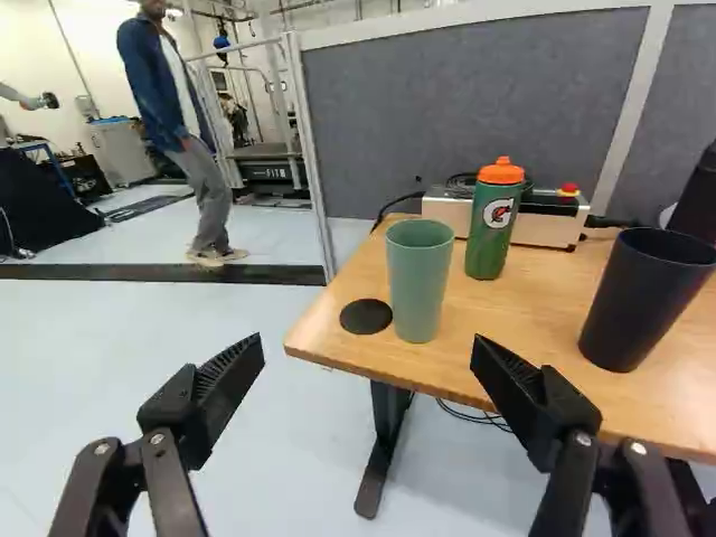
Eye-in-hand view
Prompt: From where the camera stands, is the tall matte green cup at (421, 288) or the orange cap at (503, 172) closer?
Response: the tall matte green cup

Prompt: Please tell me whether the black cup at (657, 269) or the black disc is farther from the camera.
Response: the black disc

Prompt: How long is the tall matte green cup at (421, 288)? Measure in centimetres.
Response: 17 cm

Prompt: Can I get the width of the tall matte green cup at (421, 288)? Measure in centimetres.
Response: 7 cm

